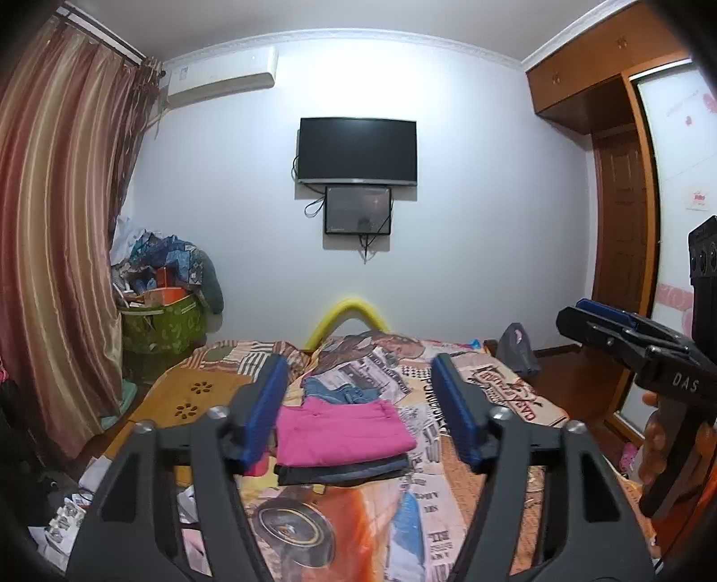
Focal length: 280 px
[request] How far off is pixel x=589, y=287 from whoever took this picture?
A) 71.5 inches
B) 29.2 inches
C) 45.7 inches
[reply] A
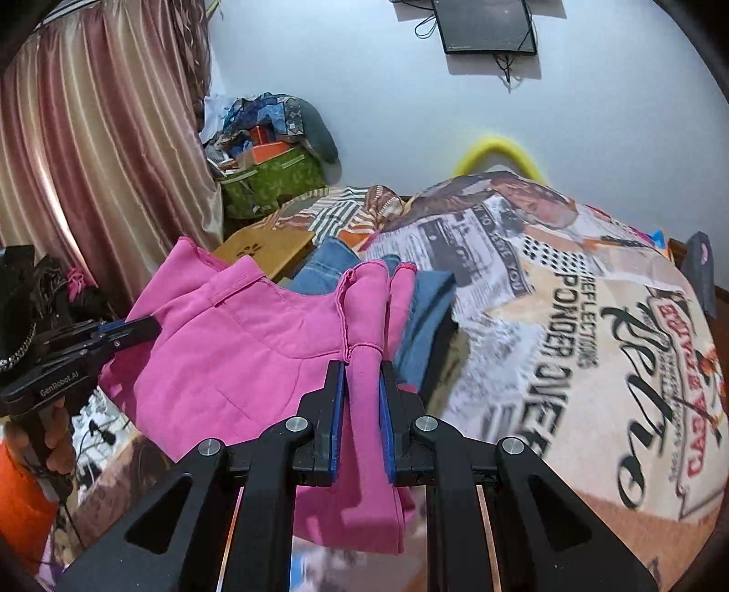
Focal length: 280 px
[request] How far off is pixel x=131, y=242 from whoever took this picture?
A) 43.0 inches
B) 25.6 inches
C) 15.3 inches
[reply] A
